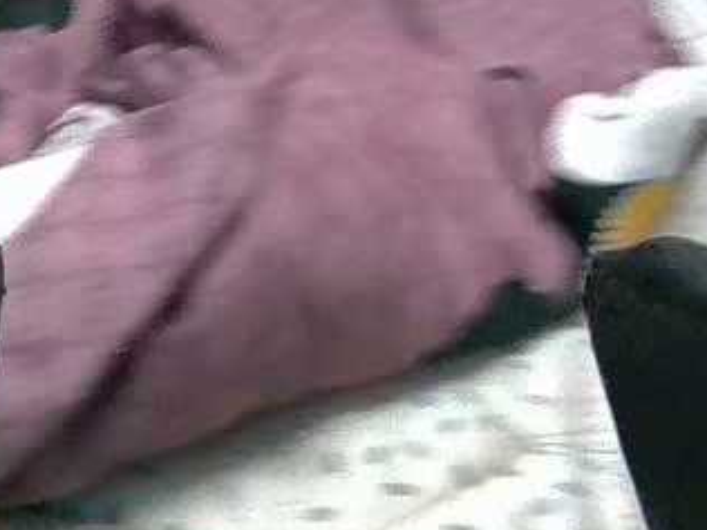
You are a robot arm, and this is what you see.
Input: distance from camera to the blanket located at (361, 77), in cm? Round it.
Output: 36 cm
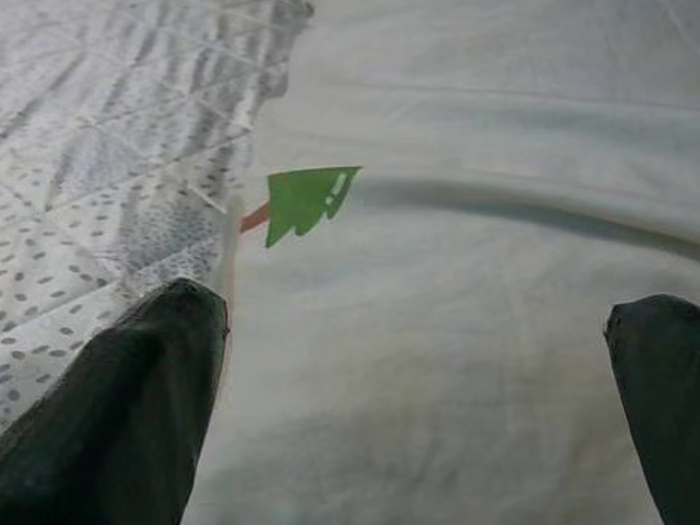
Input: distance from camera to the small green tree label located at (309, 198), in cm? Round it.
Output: 23 cm
